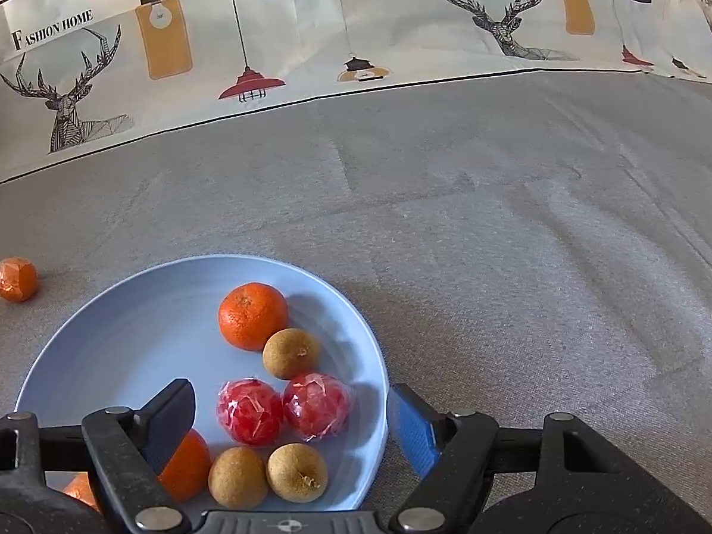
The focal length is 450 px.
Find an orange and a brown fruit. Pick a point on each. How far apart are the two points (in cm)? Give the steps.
Orange: at (253, 311), depth ≈ 22.9 cm
Brown fruit: at (290, 354), depth ≈ 21.5 cm
Offset in the image plane ≈ 2.7 cm
Depth offset = 22.9 - 21.5 = 1.4 cm
Straight-line distance = √(offset in the image plane² + depth offset²) = √(2.7² + 1.4²) = 3.0 cm
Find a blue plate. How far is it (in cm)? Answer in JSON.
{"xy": [151, 330], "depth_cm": 25.8}
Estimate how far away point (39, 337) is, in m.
0.281
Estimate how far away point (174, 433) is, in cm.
11.4
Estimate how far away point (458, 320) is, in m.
0.238
